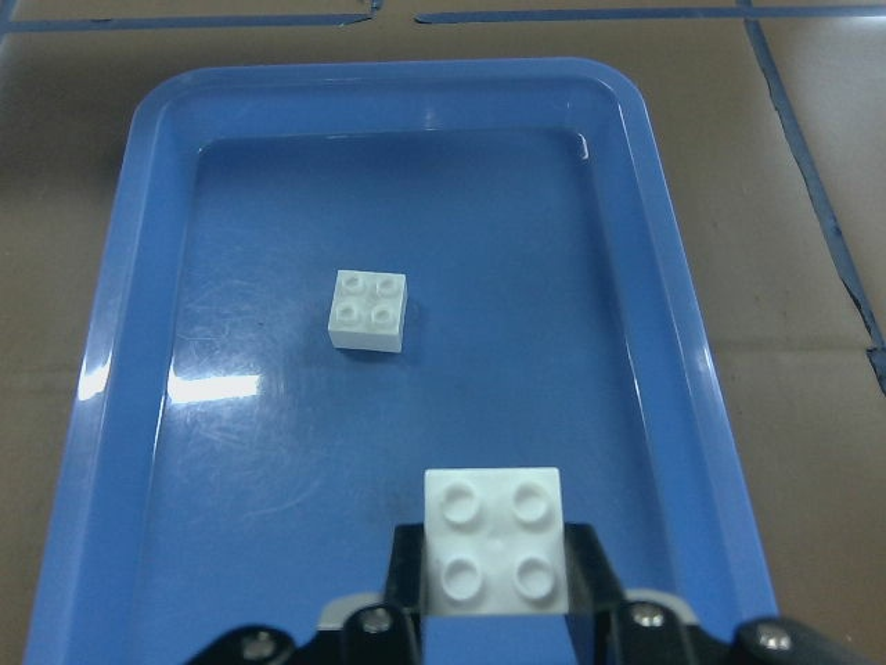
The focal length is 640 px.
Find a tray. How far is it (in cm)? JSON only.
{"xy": [247, 457], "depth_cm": 27.8}
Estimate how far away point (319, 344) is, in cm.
30.3
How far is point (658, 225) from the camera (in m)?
0.301
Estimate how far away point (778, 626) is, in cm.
10.6
